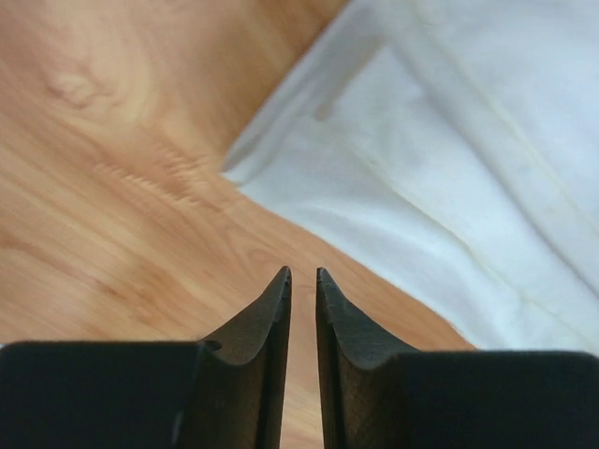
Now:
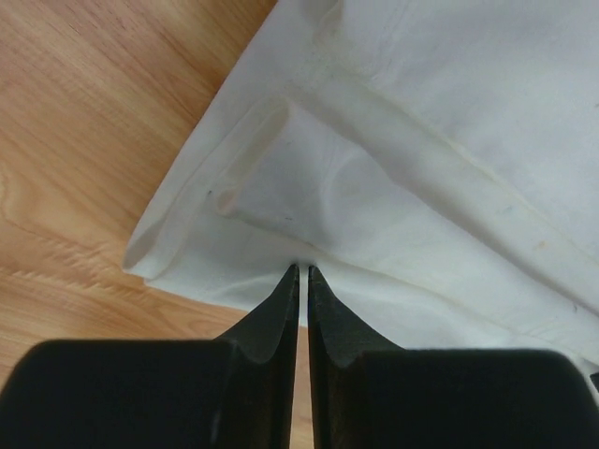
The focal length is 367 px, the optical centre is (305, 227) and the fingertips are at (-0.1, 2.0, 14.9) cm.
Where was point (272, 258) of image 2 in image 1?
[342, 177]
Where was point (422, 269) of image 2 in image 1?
[454, 209]
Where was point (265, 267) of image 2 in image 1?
[333, 186]
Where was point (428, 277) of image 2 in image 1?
[457, 218]
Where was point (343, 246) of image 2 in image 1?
[400, 170]
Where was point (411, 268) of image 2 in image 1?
[446, 206]
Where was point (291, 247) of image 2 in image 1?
[358, 168]
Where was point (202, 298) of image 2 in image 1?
[276, 210]
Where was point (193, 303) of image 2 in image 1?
[261, 223]
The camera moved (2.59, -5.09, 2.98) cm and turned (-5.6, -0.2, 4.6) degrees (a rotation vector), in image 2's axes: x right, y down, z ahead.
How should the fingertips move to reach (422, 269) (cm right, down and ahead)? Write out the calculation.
Same point in image 1: (454, 209)
Lens distortion: small
Without the rotation = (454, 209) rotated by (5.6, 0.2, -4.6) degrees = (454, 161)
Shift in y = 161 - 269 = -108 px
Pixels from centre = 161 - 227 = -66 px
Depth = (focal length * move down - pixels from centre * move ahead) / shift = (367 * (-5.09) - (-66) * 2.98) / (-108) = (-1868.03 - (-196.68)) / (-108) = -1671.35 / (-108) = 15.5 cm
Right of the camera = (x - centre x) * depth / focal length = (422 - 305) * 15.5 / 367 = 4.9 cm
Down from the camera = (y - centre y) * depth / focal length = (269 - 227) * 15.5 / 367 = 1.8 cm
From the fingertips = (right, down, depth) - fingertips = (4.9, 1.8, 15.5) - (-0.1, 2.0, 14.9) = (5.0, -0.2, 0.6) cm
Between the fingers? no
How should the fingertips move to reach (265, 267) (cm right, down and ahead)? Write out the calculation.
Same point in image 1: (333, 186)
Lens distortion: small
Without the rotation = (333, 186) rotated by (5.6, 0.2, -4.6) degrees = (330, 147)
Shift in y = 147 - 267 = -120 px
Pixels from centre = 147 - 227 = -80 px
Depth = (focal length * move down - pixels from centre * move ahead) / shift = (367 * (-5.09) - (-80) * 2.98) / (-120) = (-1868.03 - (-238.4)) / (-120) = -1629.63 / (-120) = 13.6 cm
Right of the camera = (x - centre x) * depth / focal length = (265 - 305) * 13.6 / 367 = -1.5 cm
Down from the camera = (y - centre y) * depth / focal length = (267 - 227) * 13.6 / 367 = 1.5 cm
From the fingertips = (right, down, depth) - fingertips = (-1.5, 1.5, 13.6) - (-0.1, 2.0, 14.9) = (-1.4, -0.5, -1.3) cm
Between the fingers? maybe
